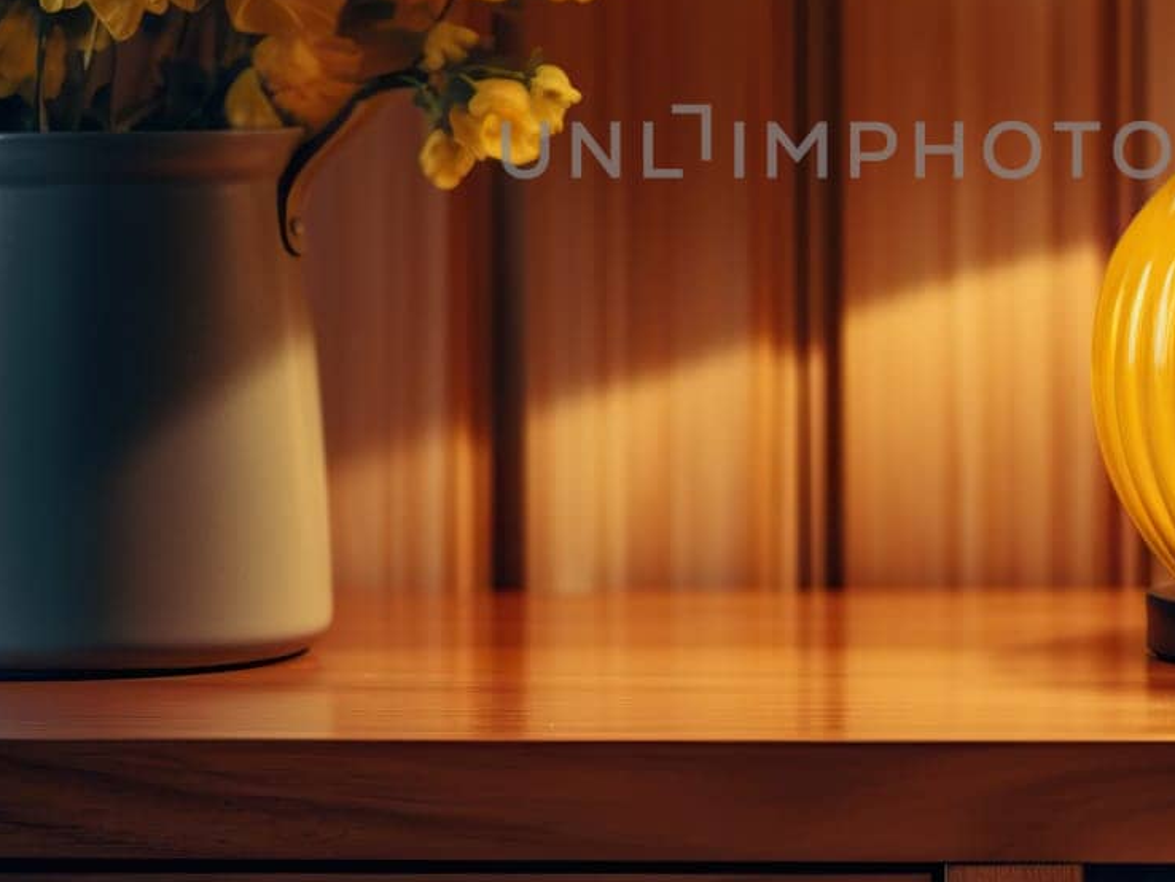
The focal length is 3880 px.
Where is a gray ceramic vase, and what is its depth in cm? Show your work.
Location: (85, 408)
Edge pixels: (85, 137), (85, 667)
Size in the image = 667 - 137 = 530 px
Real size ≈ 20.3 cm
Distance = focal length · real size / size in the image = 3880 · 20.3 / 530 = 148.6 cm
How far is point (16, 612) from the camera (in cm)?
147.6
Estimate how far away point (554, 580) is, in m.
1.709
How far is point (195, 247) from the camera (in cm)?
149.7
